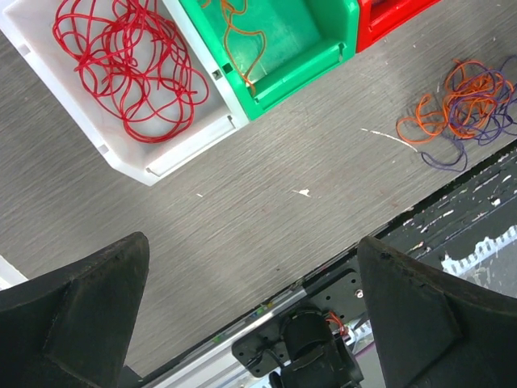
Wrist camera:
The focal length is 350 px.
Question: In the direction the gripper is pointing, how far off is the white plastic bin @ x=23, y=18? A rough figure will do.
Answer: approximately 18 cm

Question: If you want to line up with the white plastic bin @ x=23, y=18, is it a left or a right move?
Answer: left

